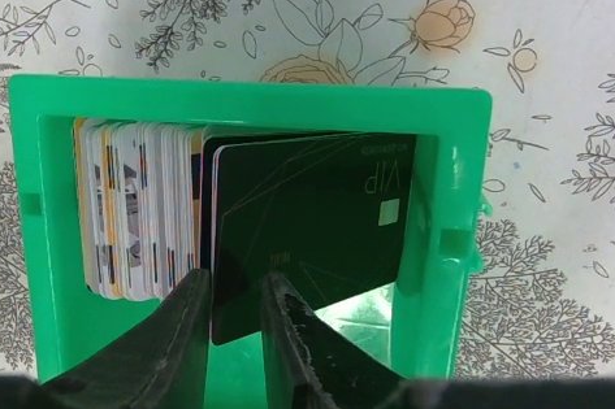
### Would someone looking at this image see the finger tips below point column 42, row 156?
Yes.

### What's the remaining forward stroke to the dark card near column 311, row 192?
That'd be 0.9 in.

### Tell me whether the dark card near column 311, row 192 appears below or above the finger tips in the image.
The dark card near column 311, row 192 appears above the finger tips in the image.

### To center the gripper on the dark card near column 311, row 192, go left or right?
Should be right.

